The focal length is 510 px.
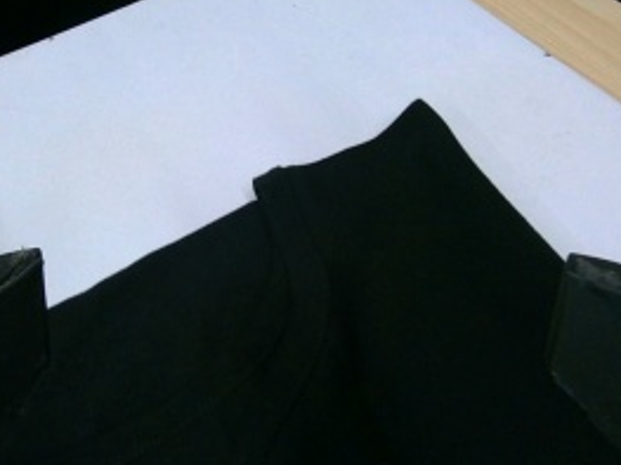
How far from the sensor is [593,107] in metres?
0.291

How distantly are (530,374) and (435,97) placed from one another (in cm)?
15.7

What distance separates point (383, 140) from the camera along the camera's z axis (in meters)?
0.280

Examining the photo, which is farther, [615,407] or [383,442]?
[383,442]

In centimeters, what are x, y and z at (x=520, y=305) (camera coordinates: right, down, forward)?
(8.7, 3.1, 22.7)

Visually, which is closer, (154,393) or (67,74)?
(154,393)

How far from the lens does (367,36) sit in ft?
1.075

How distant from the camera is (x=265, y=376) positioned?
211mm

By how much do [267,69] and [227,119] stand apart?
4.6 cm

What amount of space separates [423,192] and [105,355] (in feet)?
0.553

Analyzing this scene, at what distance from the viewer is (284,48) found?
1.063ft

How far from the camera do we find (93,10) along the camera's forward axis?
387mm

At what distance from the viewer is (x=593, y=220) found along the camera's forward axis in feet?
0.829

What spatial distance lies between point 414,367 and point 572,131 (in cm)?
15.7

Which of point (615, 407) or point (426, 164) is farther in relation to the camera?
point (426, 164)

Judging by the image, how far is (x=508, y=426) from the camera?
0.201 metres

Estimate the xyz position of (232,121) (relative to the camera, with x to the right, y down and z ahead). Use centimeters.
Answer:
(-4.5, -6.4, 29.1)

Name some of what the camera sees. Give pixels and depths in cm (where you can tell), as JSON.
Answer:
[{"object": "wooden strip", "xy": [598, 41], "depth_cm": 35.2}, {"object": "band", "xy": [301, 253]}, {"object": "cloth", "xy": [407, 253], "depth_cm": 24.2}]
